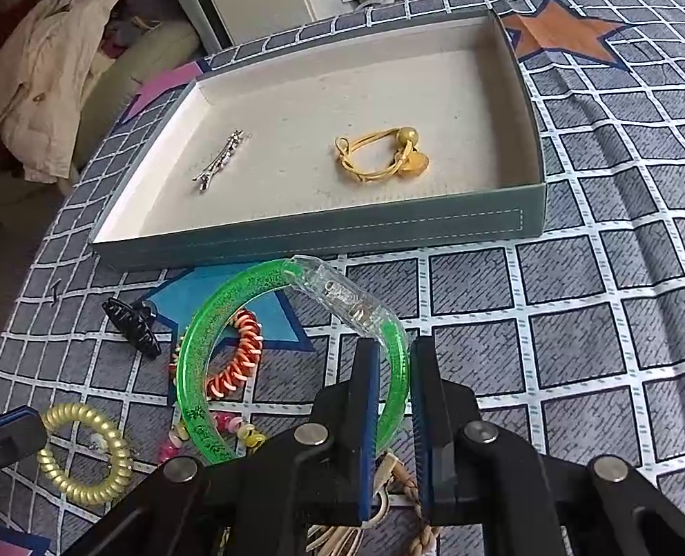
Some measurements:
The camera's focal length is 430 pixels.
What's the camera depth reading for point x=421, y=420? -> 8.2 centimeters from the camera.
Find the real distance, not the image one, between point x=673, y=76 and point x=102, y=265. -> It comes to 46.6 centimeters.
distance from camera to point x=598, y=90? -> It's 23.2 centimeters away.
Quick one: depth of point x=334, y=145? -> About 27.9 centimeters.
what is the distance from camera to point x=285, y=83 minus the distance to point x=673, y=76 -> 14.6 centimeters, approximately.
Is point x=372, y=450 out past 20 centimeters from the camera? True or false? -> False
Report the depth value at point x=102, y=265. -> I'd estimate 30.3 centimeters.
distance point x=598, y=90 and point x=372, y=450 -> Close to 27.9 centimeters.
